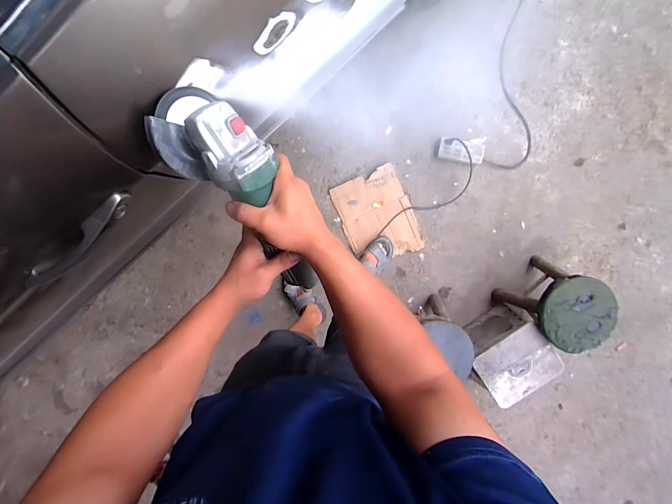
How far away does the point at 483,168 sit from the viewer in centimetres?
131.9

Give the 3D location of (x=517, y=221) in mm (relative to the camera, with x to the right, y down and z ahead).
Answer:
(761, -128, 1332)

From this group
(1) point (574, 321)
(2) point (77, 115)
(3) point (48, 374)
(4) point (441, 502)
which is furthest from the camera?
(3) point (48, 374)

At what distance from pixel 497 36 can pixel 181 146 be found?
4.637ft

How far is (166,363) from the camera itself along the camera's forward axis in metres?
0.346

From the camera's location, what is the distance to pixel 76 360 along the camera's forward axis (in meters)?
1.306

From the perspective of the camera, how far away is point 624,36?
51.50 inches

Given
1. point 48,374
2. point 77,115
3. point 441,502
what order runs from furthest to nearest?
point 48,374 > point 77,115 > point 441,502

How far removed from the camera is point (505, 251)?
4.439 feet

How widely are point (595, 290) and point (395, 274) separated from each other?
677mm

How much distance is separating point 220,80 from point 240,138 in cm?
9.5

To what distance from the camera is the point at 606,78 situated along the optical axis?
4.280 ft

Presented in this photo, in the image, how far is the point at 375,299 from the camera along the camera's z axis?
0.364 m

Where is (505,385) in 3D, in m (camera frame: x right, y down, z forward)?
(0.616, 0.484, 1.151)

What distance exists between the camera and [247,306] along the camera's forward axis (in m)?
1.318

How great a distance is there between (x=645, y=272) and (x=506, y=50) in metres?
1.155

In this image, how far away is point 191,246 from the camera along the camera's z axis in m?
1.273

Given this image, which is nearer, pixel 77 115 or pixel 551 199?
pixel 77 115

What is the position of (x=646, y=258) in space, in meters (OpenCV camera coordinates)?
(1.403, 0.031, 1.431)

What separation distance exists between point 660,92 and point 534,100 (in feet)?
1.872

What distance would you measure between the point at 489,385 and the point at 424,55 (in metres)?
1.293

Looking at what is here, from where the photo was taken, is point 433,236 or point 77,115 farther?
point 433,236

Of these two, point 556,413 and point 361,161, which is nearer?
point 361,161
